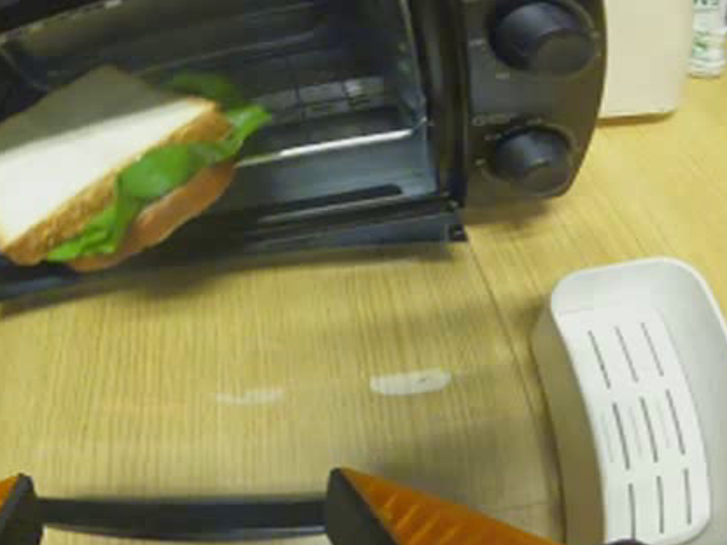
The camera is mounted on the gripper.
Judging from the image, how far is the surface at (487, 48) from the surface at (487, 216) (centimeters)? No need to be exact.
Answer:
~11 centimeters
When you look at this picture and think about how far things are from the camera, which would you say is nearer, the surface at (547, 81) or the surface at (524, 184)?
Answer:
the surface at (547, 81)
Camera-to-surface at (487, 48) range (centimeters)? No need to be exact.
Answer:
It's about 18 centimeters away.
